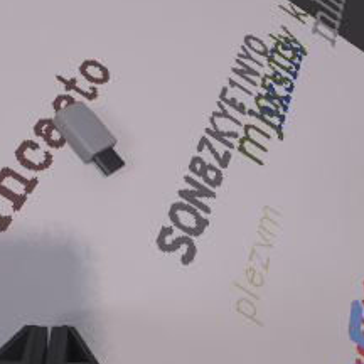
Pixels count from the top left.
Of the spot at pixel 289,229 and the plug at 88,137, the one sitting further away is the spot at pixel 289,229.
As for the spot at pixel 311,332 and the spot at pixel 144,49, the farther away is the spot at pixel 144,49.
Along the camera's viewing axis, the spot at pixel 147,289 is 14.6 centimeters out.
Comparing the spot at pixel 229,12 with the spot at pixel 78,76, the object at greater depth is the spot at pixel 229,12.
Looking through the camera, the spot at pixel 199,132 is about 19.0 centimeters away.
